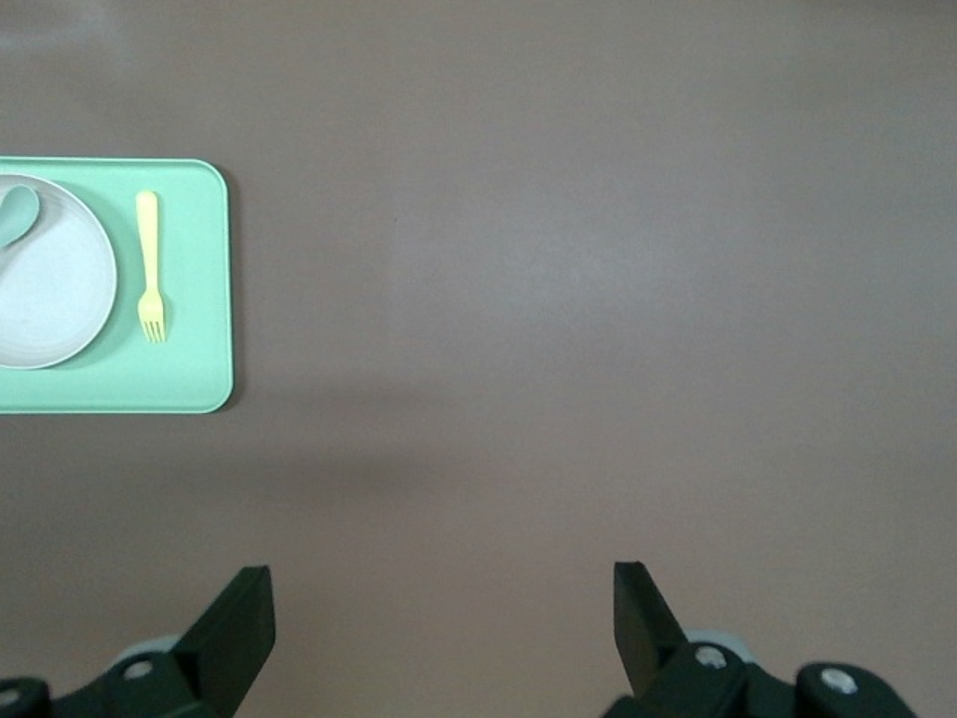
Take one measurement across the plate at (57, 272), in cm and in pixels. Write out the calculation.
Physical span ~ 18.3 cm
Edges: (58, 184), (58, 362)
Span in the image = 362 - 184 = 178 px
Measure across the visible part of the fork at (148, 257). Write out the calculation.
Physical span ~ 15.7 cm
Edges: (144, 190), (153, 341)
Span in the image = sqrt((153 - 144)**2 + (341 - 190)**2) = 151 px
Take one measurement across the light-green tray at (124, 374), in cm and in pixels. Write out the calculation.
Physical span ~ 26.6 cm
Edges: (116, 159), (116, 412)
Span in the image = 412 - 159 = 253 px
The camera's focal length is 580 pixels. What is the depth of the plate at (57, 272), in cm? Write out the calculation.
Distance = focal length * physical span / span in the image = 580 * 18.3 / 178 = 59.6 cm
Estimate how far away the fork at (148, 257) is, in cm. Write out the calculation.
Distance = focal length * physical span / span in the image = 580 * 15.7 / 151 = 60.3 cm
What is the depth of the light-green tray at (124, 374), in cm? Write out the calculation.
Distance = focal length * physical span / span in the image = 580 * 26.6 / 253 = 61.0 cm
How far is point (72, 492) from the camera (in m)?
0.63
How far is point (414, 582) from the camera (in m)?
0.65
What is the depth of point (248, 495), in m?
0.63
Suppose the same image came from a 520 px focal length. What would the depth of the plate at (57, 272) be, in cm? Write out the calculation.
Distance = focal length * physical span / span in the image = 520 * 18.3 / 178 = 53.5 cm
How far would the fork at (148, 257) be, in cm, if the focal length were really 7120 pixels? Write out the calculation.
Distance = focal length * physical span / span in the image = 7120 * 15.7 / 151 = 740.3 cm
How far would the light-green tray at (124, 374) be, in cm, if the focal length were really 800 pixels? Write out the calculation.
Distance = focal length * physical span / span in the image = 800 * 26.6 / 253 = 84.1 cm
